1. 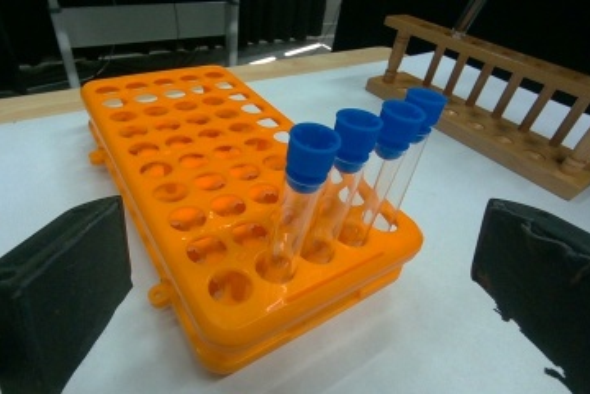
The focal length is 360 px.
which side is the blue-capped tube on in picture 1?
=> Right
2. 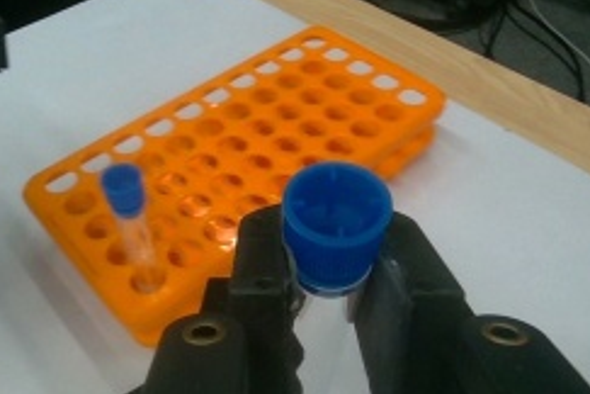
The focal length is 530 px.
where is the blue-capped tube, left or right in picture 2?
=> Left
